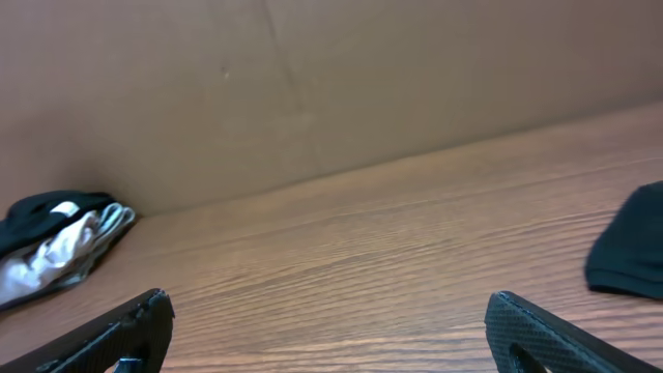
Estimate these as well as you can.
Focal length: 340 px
Projected onto the approach axis, the distance from the fingertips to the black fabric at 625,260 comes to 16.2 cm.
The TCP must translate sideways to align with the black fabric at 625,260, by 25.2 cm right.
